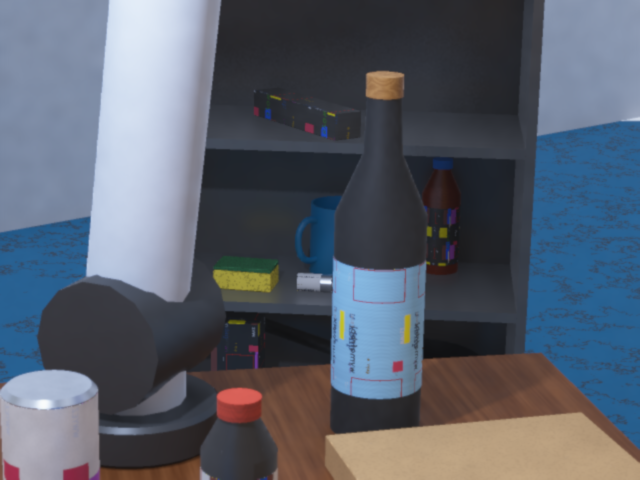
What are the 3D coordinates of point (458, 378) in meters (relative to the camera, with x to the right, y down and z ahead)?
(0.127, 0.127, 1.462)

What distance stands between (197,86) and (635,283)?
9.722 feet

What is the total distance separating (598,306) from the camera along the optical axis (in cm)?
383.2

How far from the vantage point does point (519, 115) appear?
7.720 ft

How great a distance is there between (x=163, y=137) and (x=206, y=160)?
125.1cm

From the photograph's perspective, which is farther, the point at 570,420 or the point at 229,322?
the point at 229,322

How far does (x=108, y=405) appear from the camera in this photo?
4.094 ft

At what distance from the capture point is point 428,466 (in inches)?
47.36

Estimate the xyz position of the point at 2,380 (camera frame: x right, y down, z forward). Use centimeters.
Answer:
(-65.5, 29.0, 327.9)

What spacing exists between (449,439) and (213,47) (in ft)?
1.17

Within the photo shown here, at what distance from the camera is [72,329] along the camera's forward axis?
1244mm

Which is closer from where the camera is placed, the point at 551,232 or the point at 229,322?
the point at 229,322

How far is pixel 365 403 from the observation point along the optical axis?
130.2cm

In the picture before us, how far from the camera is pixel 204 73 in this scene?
120.5 centimetres

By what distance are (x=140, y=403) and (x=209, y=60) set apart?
0.897 ft

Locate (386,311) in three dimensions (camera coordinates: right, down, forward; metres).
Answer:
(0.054, 0.058, 1.280)

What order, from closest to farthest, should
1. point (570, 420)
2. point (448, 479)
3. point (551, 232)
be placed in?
point (448, 479) → point (570, 420) → point (551, 232)

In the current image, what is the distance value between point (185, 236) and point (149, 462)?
18.0 cm

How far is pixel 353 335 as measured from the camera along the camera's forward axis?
4.237 feet

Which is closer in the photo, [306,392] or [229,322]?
[306,392]

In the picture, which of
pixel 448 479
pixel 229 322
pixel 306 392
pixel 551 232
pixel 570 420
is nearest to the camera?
pixel 448 479

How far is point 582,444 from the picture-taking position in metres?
1.25

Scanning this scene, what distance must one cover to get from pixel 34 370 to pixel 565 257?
1558 mm
